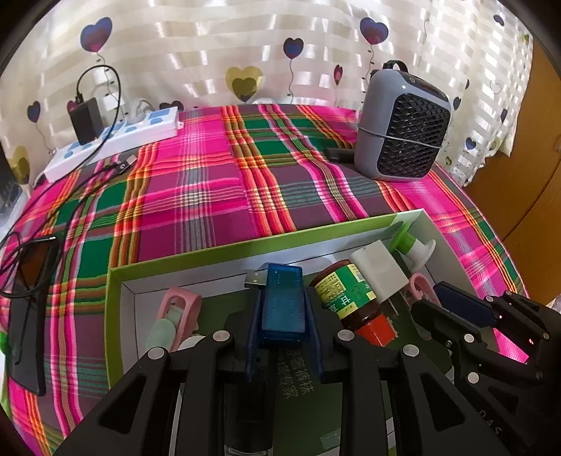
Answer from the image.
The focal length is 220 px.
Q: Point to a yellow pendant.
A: Not in this picture
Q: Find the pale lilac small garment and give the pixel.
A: Not in this picture
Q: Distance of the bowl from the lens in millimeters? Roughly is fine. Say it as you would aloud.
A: Not in the image
Q: Need depth of point 275,395 from the camera. (Unit: millimeters) Roughly is fine. Say it as you would aloud.
A: Ninety millimetres
Q: Locate a white power strip with one point.
A: 116,140
Q: Can you see whether point 259,277 or point 148,342 is farther from the camera?
A: Point 259,277
